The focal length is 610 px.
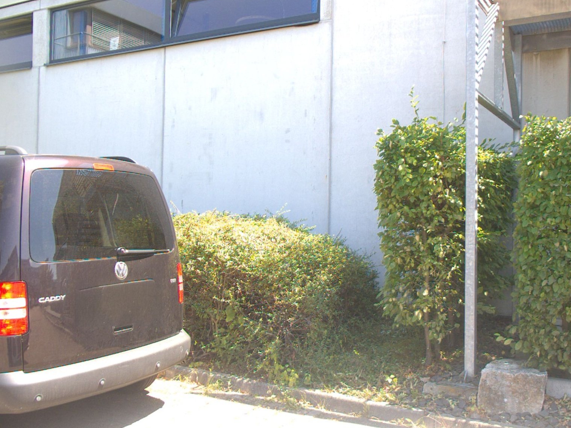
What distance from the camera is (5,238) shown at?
3.63m

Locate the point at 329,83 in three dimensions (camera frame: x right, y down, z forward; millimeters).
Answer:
(568, -1617, 7834)

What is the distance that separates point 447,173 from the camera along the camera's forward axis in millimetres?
4830

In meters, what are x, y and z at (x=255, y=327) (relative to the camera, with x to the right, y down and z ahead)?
(-0.27, 0.95, 5.35)

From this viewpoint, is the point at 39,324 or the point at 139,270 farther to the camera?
the point at 139,270

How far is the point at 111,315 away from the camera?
13.4 feet

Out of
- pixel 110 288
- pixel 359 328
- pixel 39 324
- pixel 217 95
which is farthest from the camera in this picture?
pixel 217 95

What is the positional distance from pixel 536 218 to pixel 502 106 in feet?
5.31

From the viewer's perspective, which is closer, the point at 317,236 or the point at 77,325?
the point at 77,325

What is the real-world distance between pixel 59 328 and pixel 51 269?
35 cm

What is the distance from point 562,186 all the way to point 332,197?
3828 mm

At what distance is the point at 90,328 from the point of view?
3.98 metres

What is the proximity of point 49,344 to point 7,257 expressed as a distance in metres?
0.55

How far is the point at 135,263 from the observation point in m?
4.24

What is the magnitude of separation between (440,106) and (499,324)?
8.09 ft

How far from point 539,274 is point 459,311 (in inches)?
44.0

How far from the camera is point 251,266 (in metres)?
5.39

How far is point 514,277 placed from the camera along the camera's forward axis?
652 cm

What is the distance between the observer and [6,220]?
3.65m

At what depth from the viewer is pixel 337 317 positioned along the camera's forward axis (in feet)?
18.9

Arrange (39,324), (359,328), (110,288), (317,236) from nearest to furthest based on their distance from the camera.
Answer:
(39,324)
(110,288)
(359,328)
(317,236)

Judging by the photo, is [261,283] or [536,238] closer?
[536,238]

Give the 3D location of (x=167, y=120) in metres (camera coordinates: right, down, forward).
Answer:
(-1.79, -1.35, 9.26)
